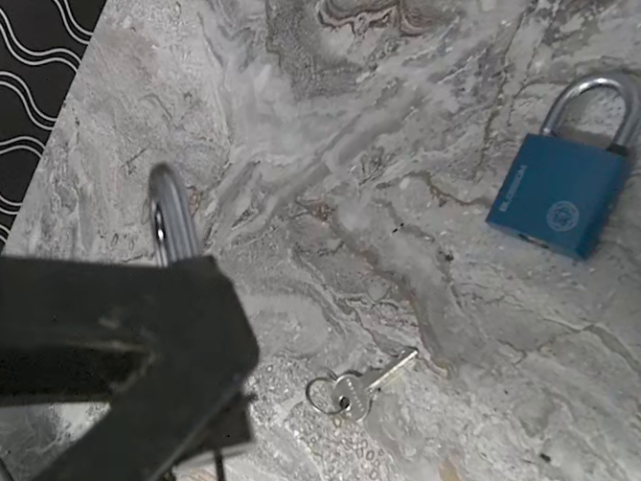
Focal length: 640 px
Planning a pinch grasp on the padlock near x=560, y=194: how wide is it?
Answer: Approximately 4 centimetres.
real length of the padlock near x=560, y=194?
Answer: Approximately 6 centimetres.
